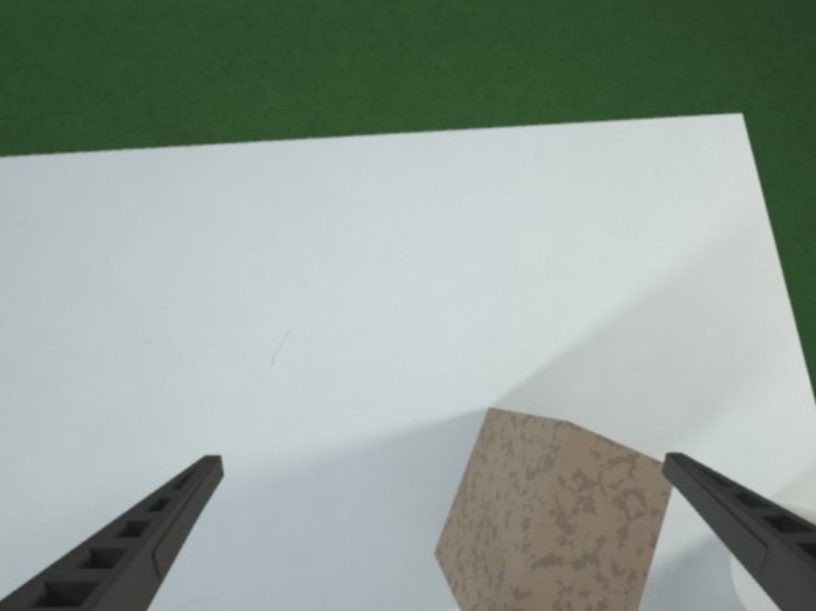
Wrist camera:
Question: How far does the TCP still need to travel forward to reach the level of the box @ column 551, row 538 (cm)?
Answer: That'd be 3.3 cm.

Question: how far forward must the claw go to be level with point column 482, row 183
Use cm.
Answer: Still 18.4 cm.

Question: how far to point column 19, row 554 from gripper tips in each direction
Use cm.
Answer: Move the gripper 18.8 cm left, 10.6 cm down and 7.9 cm forward.

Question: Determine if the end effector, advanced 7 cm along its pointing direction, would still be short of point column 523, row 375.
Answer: Yes

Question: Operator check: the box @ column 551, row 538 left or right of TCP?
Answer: It's right for the box @ column 551, row 538.

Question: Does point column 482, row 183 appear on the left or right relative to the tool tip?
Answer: Right for point column 482, row 183.

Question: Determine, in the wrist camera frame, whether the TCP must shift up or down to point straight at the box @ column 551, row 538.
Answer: It has to go down to point at the box @ column 551, row 538.

